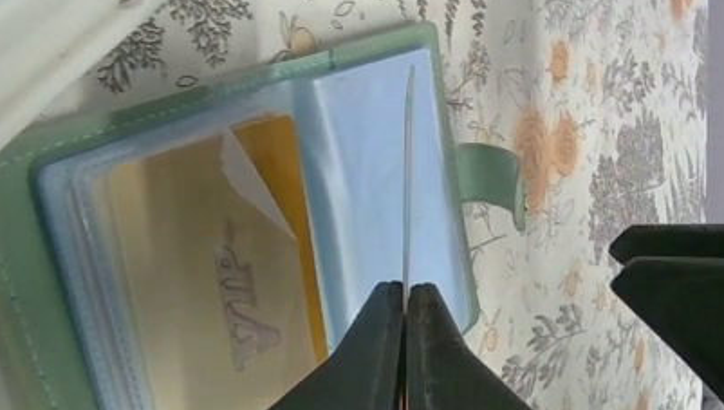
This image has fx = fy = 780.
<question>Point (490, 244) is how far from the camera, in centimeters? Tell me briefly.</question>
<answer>Seen from the camera, point (490, 244) lies at a depth of 29.6 centimeters.</answer>
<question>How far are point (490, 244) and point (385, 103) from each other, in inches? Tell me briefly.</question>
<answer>Measured point to point, point (490, 244) and point (385, 103) are 4.0 inches apart.</answer>
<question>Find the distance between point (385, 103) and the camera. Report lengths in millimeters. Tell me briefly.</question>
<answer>Point (385, 103) appears at a camera distance of 214 millimeters.</answer>
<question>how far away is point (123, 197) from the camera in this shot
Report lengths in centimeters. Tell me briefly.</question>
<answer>The distance from the camera to point (123, 197) is 14.6 centimeters.</answer>
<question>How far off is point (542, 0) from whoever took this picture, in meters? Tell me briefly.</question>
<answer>The z-distance from the camera to point (542, 0) is 0.331 meters.</answer>
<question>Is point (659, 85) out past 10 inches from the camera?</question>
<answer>yes</answer>
